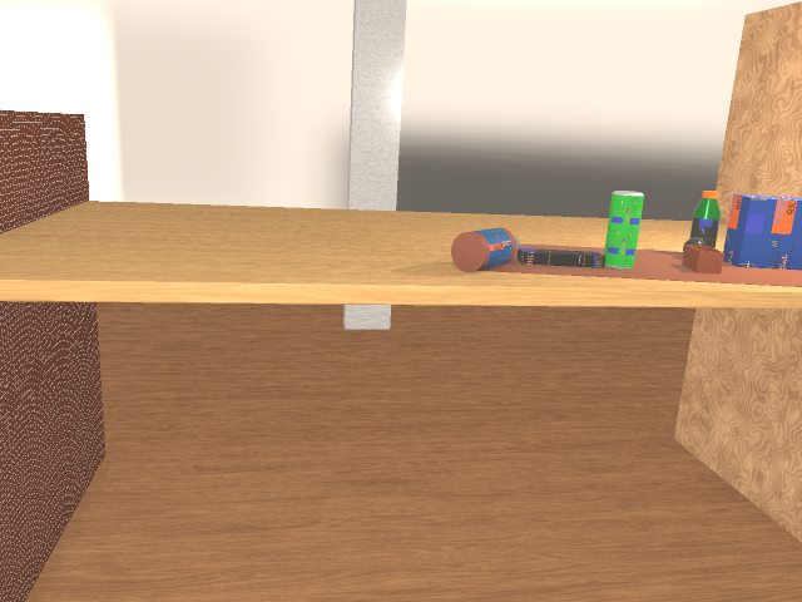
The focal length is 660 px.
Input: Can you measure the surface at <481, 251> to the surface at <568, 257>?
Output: about 8.1 inches
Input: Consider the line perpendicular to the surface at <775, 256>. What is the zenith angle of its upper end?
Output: about 90 degrees
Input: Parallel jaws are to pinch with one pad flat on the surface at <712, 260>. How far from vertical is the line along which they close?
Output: about 90 degrees
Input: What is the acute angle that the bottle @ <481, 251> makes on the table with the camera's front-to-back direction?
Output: about 38 degrees
